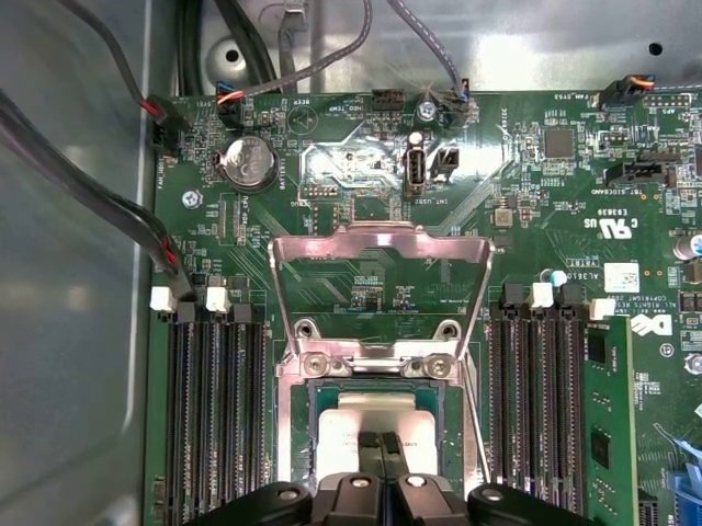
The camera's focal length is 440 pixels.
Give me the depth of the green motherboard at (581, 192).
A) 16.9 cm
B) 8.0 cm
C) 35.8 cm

A

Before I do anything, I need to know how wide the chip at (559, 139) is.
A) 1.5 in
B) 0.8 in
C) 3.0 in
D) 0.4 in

D

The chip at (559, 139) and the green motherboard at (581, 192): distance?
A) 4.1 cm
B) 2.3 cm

B

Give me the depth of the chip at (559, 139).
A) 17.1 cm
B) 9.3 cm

A

